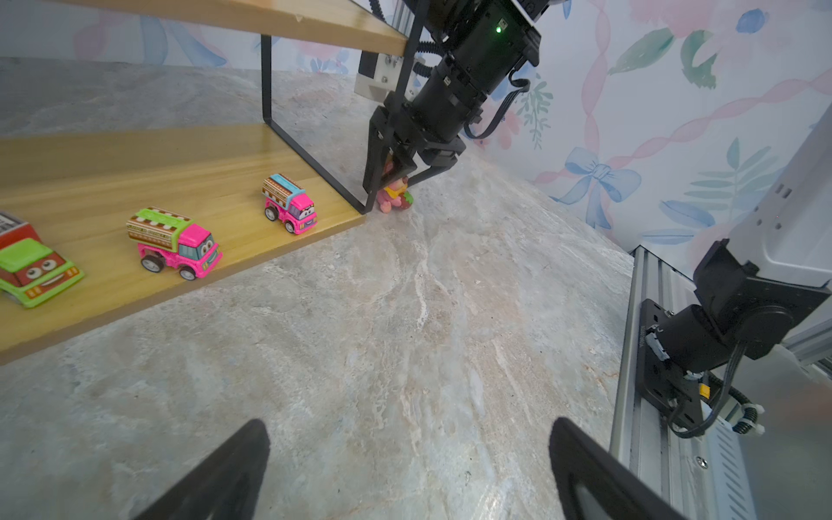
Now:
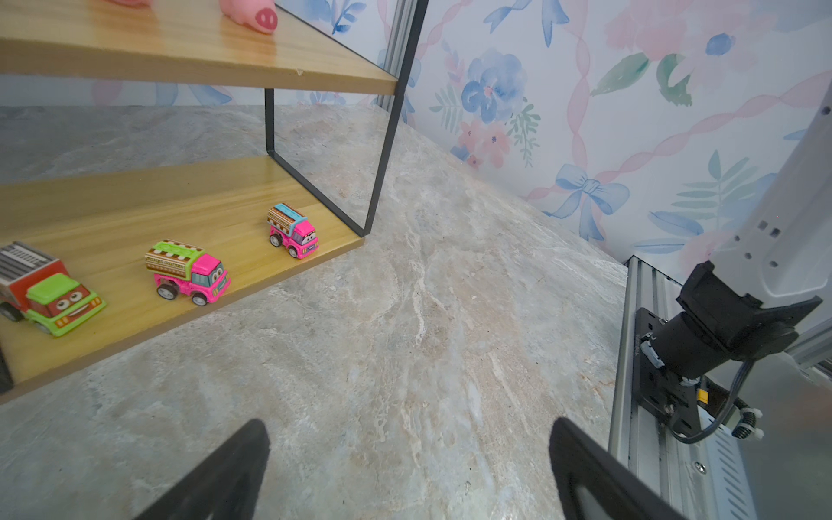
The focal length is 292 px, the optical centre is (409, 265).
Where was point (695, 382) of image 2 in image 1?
[699, 376]
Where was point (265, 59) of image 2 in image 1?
[260, 1]
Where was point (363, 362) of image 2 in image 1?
[362, 345]
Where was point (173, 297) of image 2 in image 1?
[159, 269]
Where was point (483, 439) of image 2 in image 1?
[485, 428]
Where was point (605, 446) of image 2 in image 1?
[607, 440]
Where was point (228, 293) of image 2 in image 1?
[218, 268]
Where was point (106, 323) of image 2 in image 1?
[85, 294]
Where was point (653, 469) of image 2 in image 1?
[655, 462]
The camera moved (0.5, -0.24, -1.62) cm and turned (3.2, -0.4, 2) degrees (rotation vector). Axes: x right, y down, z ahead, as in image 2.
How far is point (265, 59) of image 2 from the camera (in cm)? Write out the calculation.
Match in image 1: (260, 1)
Lens distortion: small, but non-square pixels can throw off triangulation
Estimated depth ≈ 17.9 cm
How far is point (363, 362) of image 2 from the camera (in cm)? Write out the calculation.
Match in image 1: (362, 345)
Lens distortion: small
With the camera's turn undone = (362, 345) rotated by (-3.2, 0.4, -2) degrees = (366, 364)
Shift in x = 366 − 363 = 3 px, too small to triangulate
Estimated depth ≈ 25.8 cm
